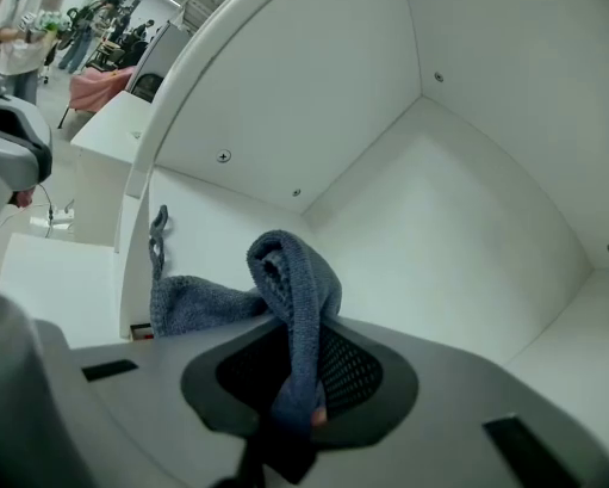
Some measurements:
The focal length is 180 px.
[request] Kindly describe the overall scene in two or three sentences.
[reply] A grey and black gripper holds a blue towel with a hanging loop, close to white panels fastened with screws. Beyond the panels, at the upper left, is a bright room with white furniture, a pink covering and people standing in the background.
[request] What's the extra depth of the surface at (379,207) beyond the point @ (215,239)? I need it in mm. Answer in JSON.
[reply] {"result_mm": 106}
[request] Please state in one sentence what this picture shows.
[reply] The picture shows a gripper holding a blue towel in front of the white interior of a cabinet-like compartment.
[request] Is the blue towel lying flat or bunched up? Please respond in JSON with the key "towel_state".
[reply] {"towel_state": "bunched up"}
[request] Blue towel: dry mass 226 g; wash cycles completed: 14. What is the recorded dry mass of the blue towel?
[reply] 226 g
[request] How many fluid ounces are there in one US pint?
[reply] There are 16 US fluid ounces in one US pint.
